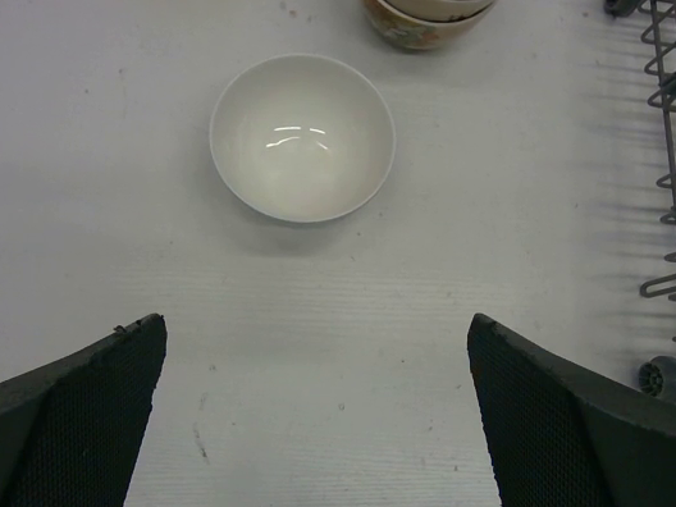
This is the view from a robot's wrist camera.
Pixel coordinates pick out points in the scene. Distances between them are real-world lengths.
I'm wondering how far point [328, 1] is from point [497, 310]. ~284 mm.
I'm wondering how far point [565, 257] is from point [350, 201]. ~176 mm.
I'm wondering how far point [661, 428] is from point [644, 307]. ~376 mm.
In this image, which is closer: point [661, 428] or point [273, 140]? Point [661, 428].
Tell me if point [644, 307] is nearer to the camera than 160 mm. No.
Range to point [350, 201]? ~356 mm.
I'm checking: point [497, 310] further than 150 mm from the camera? Yes.
